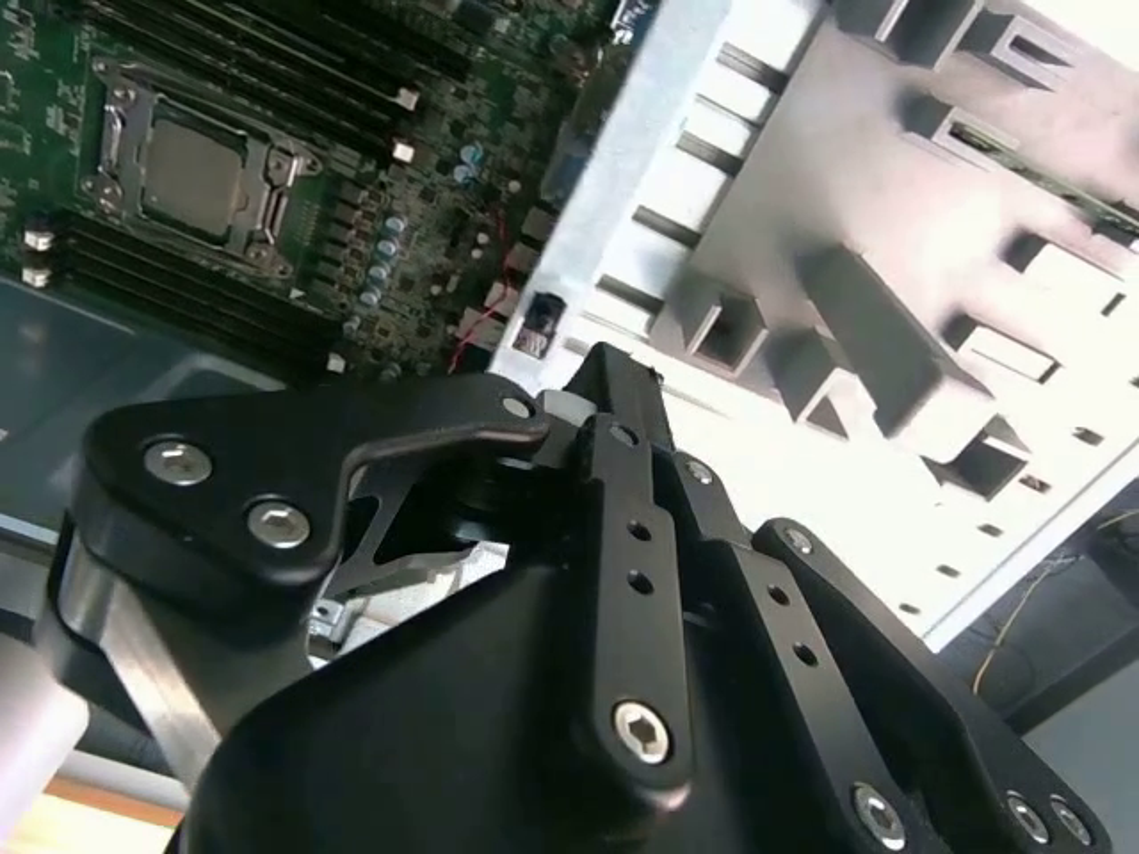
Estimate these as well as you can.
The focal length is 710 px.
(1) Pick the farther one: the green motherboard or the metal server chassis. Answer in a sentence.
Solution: The green motherboard lies farther out.
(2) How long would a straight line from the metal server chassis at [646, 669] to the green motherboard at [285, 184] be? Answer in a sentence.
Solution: That's roughly 0.318 m.
